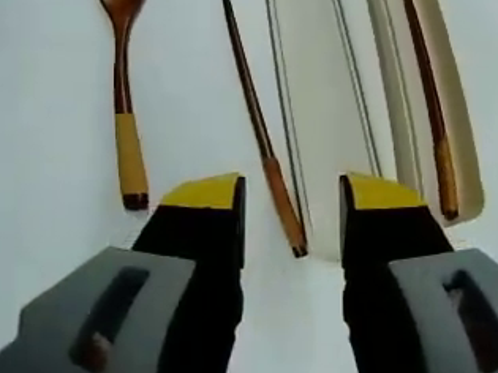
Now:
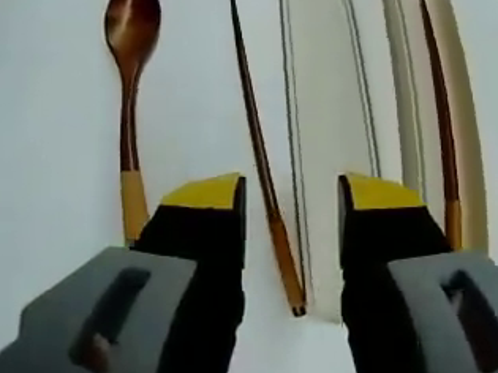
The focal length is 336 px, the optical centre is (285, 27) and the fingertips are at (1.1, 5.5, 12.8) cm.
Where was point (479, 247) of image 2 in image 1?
[475, 200]
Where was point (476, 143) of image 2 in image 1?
[459, 91]
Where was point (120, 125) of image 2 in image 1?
[114, 75]
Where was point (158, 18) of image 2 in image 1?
out of view
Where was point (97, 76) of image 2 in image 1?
[89, 39]
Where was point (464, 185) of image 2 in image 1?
[451, 131]
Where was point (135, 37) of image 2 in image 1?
out of view
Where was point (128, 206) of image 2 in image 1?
[123, 150]
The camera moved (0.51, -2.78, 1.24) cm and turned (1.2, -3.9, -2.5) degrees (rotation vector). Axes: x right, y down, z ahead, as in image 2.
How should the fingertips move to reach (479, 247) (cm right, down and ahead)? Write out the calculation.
Same point in image 1: (475, 200)
Lens distortion: too large to triangulate
Estimated depth ≈ 15.2 cm
Right of the camera ≈ 12.4 cm
Down from the camera ≈ 14.0 cm
Offset = (right, down, depth) − fingertips = (12.4, 14.0, 15.2) − (1.1, 5.5, 12.8) = (11.3, 8.5, 2.4) cm
Is that point where the fingertips would close? no
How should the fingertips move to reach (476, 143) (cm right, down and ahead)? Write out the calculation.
Same point in image 1: (459, 91)
Lens distortion: too large to triangulate
Estimated depth ≈ 19.0 cm
Right of the camera ≈ 12.9 cm
Down from the camera ≈ 7.8 cm
Offset = (right, down, depth) − fingertips = (12.9, 7.8, 19.0) − (1.1, 5.5, 12.8) = (11.8, 2.3, 6.2) cm
Is that point where the fingertips would close? no
